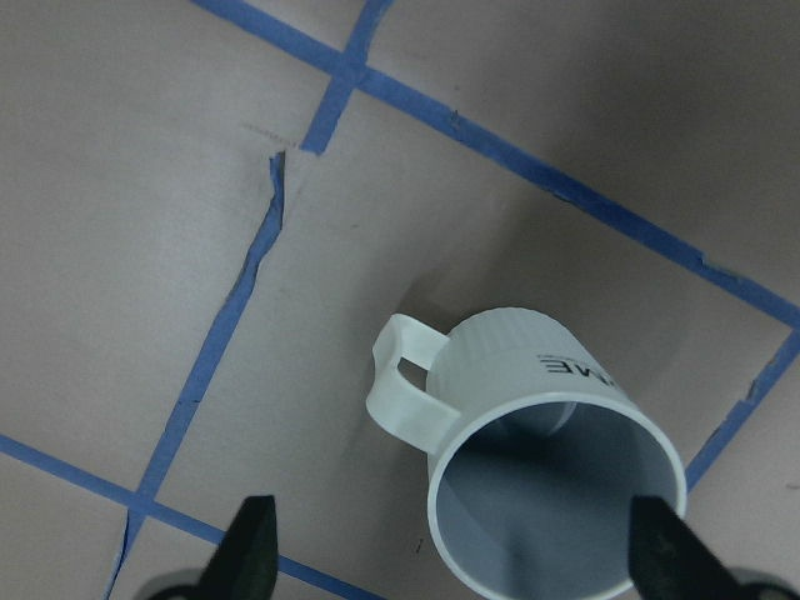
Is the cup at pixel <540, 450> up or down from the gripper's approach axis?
To aim directly at the cup at pixel <540, 450>, the end effector must shift, in its own frame, down.
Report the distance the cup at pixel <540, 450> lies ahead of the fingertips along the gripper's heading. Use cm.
Along the tool axis, the cup at pixel <540, 450> sits beyond the tool tip by 12 centimeters.
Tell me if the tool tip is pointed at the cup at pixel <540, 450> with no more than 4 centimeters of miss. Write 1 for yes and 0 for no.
0
